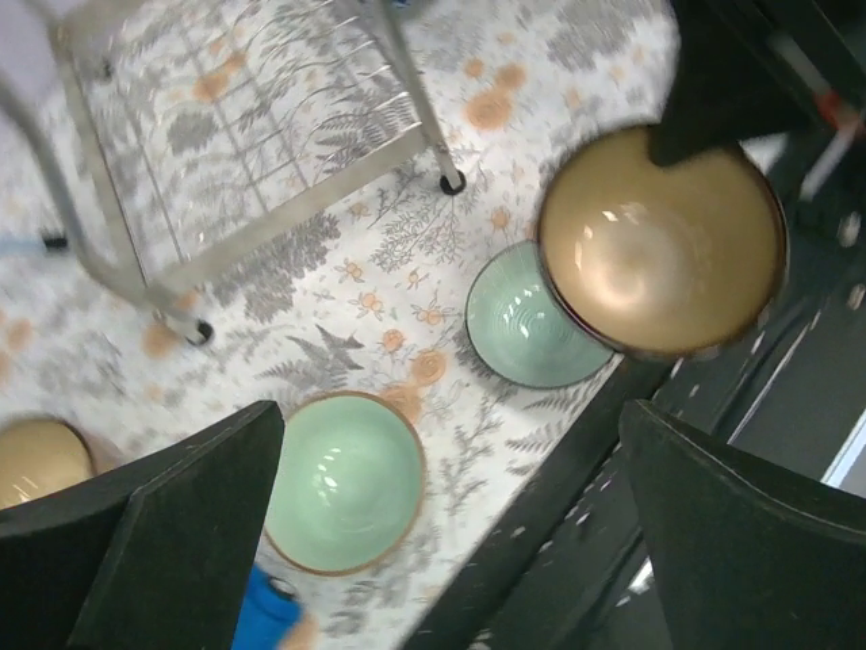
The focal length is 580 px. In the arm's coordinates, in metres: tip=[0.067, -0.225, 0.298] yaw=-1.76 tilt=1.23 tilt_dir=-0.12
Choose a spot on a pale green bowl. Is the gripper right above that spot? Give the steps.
Pale green bowl: at (347, 500)
Where the gripper would land: (531, 496)
Offset right in the image ≈ -0.139 m
Offset up in the image ≈ -0.002 m
Image right, in the arm's axes = (cos(yaw), sin(yaw)) = (cos(-1.76), sin(-1.76)) = (-0.188, -0.982)
Image up, in the arm's axes = (-sin(yaw), cos(yaw)) = (0.982, -0.188)
Move = offset right × image right + offset up × image up = -0.139 × (-0.188, -0.982) + (-0.002) × (0.982, -0.188) = (0.024, 0.137) m
Target = tip + move = (0.067, -0.225) + (0.024, 0.137) = (0.091, -0.088) m
Length of the move = √(0.024² + 0.137²) = 0.139 m
Lined up (within 0.02 m)? 0.139 ≥ 0.02, so no
